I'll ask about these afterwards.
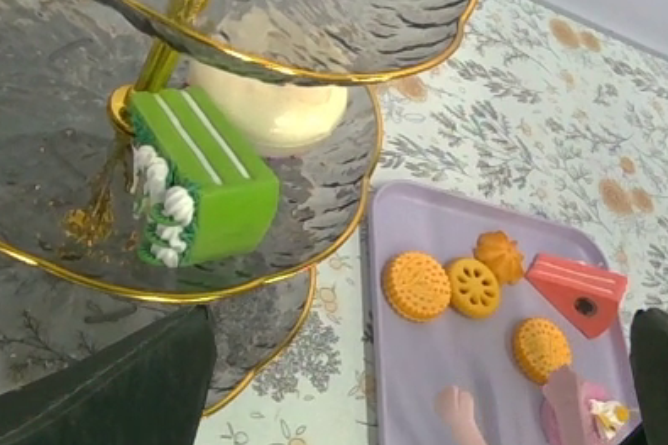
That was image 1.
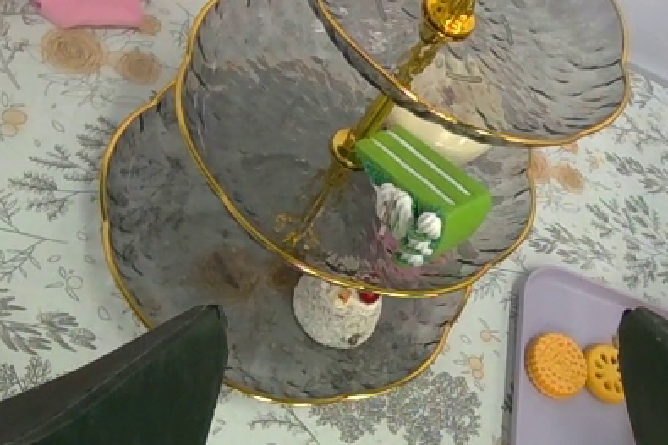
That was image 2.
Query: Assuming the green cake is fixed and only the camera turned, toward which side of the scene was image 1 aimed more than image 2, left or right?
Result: right
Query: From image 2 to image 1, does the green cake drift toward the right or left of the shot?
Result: left
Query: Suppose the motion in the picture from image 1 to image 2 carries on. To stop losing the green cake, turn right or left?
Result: right
